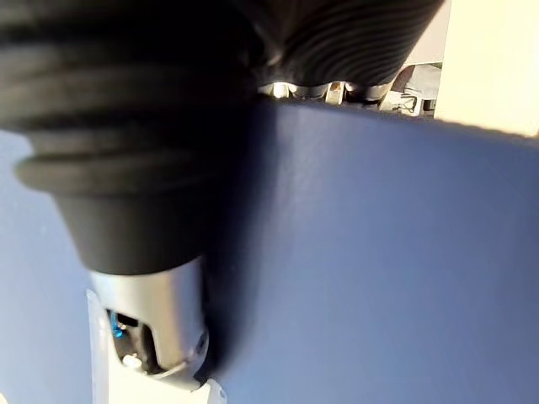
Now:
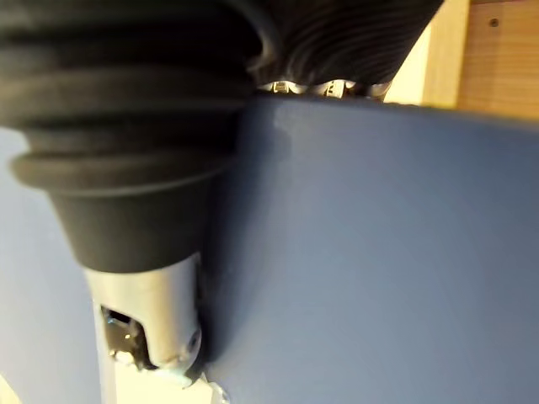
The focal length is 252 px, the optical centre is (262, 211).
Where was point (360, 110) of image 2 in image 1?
moved
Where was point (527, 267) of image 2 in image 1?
out of view
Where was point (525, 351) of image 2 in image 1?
out of view
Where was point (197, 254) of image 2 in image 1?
on the gripper
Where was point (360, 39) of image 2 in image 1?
on the gripper
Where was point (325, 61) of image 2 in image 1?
on the gripper
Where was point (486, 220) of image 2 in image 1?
out of view
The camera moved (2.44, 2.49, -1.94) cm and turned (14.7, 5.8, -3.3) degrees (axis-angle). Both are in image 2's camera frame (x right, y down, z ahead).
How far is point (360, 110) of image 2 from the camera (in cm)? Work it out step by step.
Match in image 1: it moved, so can't triangulate
Depth by eye ≈ 5.1 cm
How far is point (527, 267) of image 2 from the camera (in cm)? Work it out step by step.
Match in image 1: out of view, so can't triangulate
Depth by eye ≈ 4.4 cm
